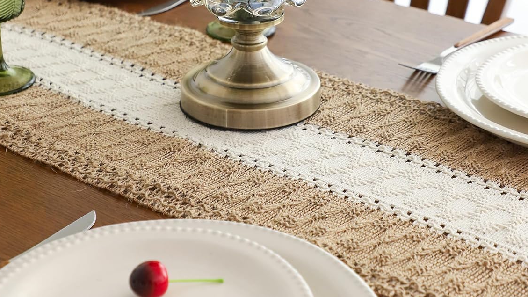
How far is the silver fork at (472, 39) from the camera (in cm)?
105.3
